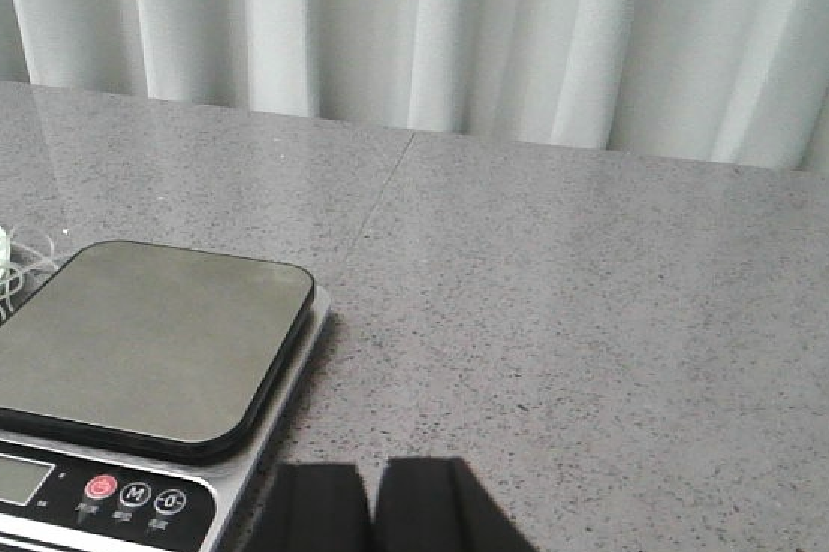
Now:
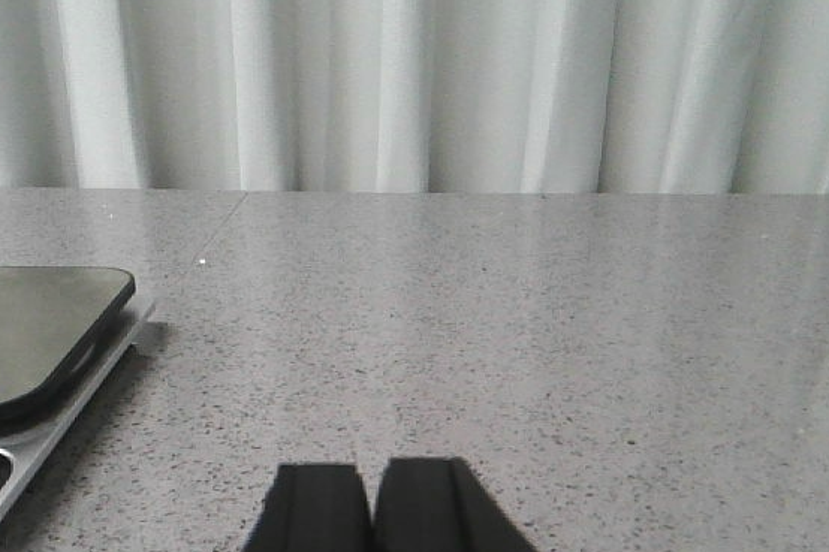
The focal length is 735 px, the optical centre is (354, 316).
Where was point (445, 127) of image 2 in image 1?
[638, 79]
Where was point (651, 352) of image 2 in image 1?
out of view
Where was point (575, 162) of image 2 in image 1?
[782, 133]
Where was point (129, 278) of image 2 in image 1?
[311, 283]
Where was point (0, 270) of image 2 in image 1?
[194, 256]
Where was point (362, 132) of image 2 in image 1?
[545, 77]
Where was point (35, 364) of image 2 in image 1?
[232, 393]
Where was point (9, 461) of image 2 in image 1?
[213, 498]
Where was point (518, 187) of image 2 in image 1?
[709, 152]
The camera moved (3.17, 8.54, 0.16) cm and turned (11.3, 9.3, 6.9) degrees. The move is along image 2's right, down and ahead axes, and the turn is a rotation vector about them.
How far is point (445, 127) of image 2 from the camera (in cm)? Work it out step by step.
In image 1: (638, 79)
Lens distortion: small
With the camera's turn undone = (638, 79) rotated by (-11.3, -9.3, -6.9) degrees = (479, 216)
Parallax in y = 216 - 127 = 89 px
Pixels from centre = 216 - 316 = -100 px
Depth = (focal length * move down - pixels from centre * move ahead) / parallax = (735 * 8.54 - (-100) * 0.16) / 89 = (6276.9 - (-16)) / 89 = 6292.9 / 89 = 70.7 cm
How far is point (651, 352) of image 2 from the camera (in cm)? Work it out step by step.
In image 1: out of view, so can't triangulate
Estimated depth ≈ 38.6 cm
